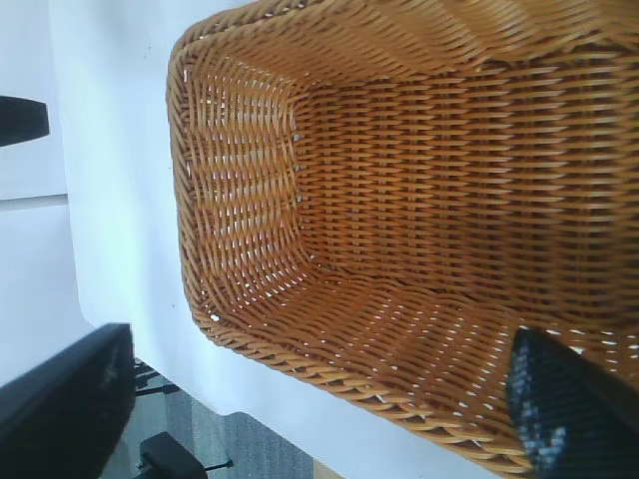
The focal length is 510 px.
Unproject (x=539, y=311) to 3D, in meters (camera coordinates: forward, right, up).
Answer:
(0.246, 0.104, -0.040)

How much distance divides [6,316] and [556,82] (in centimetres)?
77.5

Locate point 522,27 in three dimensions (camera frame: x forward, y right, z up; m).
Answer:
(0.212, 0.082, 0.083)

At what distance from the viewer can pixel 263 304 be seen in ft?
1.036

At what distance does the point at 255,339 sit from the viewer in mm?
278

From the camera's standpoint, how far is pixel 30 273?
0.745m

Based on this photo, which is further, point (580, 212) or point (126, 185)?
point (126, 185)

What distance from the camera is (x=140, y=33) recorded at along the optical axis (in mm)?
505

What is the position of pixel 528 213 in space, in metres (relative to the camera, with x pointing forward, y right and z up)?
(0.244, 0.098, 0.007)

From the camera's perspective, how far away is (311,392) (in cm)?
39.2

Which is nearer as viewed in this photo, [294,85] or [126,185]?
[294,85]

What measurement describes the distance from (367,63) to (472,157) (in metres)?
0.074

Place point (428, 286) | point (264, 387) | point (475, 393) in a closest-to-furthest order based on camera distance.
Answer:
1. point (475, 393)
2. point (428, 286)
3. point (264, 387)

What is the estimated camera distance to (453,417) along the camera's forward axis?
196 mm

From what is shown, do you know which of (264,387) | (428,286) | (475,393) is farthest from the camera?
(264,387)

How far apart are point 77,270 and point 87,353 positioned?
0.690m

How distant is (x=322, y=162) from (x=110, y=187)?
0.369 meters

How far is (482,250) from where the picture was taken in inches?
10.30

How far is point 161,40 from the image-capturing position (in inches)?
18.82

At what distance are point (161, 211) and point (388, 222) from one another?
304mm

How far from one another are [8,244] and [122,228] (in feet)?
0.793

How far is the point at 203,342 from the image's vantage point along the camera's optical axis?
0.499m

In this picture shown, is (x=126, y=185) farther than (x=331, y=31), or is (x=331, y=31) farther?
(x=126, y=185)
